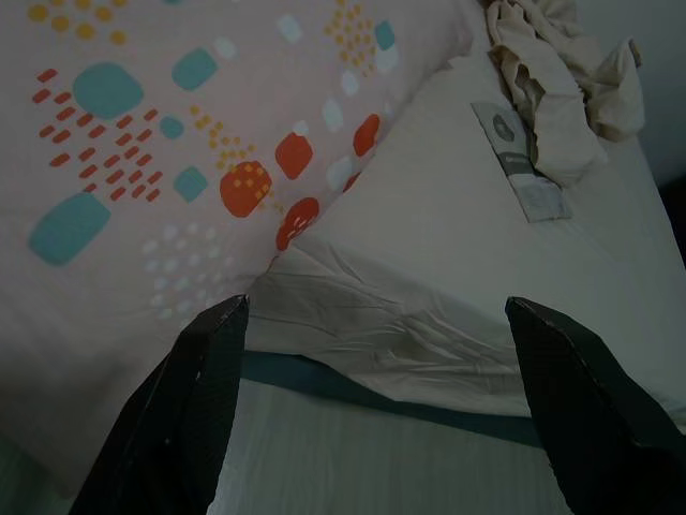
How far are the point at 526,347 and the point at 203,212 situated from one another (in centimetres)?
20.9

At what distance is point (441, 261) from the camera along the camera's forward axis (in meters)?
0.499

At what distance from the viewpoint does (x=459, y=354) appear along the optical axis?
544 mm

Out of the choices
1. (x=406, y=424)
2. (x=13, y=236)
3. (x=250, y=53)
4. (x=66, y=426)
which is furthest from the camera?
(x=406, y=424)

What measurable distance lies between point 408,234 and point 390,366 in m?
0.196

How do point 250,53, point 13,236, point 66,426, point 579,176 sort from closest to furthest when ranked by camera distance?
point 13,236 < point 66,426 < point 250,53 < point 579,176

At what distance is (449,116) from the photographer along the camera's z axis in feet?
2.102

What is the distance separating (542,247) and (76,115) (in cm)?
58.6

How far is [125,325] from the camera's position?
9.46 inches

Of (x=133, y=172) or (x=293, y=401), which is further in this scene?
(x=293, y=401)

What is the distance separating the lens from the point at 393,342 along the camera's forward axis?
53.2 cm

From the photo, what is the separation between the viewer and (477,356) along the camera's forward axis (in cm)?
54.7

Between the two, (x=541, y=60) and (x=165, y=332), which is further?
(x=541, y=60)

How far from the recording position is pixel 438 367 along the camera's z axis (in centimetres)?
57.0

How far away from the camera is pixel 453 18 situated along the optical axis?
50.8 cm

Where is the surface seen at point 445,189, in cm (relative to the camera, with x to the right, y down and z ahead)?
(12.9, -8.3, 55.9)

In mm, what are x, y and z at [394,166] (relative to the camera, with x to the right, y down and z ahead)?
(60, -105, 524)

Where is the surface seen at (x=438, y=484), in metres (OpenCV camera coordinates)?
(0.188, 0.461, 0.871)

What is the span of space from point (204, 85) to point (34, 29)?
8.5cm

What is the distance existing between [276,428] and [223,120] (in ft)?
2.068

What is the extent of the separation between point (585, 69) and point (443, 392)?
2.202ft

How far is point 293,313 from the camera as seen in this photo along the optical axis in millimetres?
499

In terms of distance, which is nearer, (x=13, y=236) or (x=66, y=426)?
(x=13, y=236)
